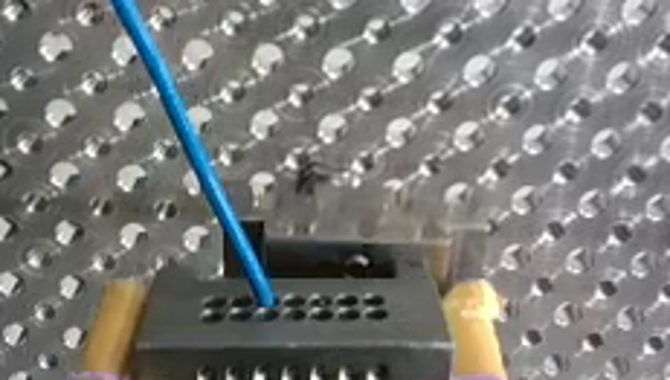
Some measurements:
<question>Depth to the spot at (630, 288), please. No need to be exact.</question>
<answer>11 in</answer>
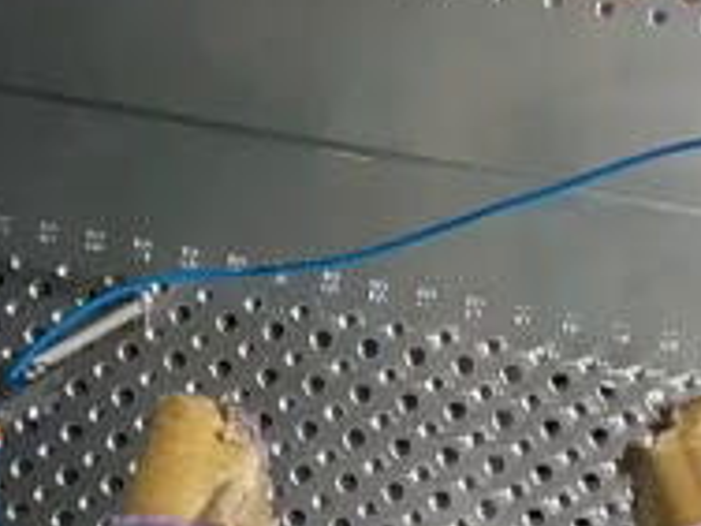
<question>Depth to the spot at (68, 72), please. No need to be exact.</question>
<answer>18 in</answer>
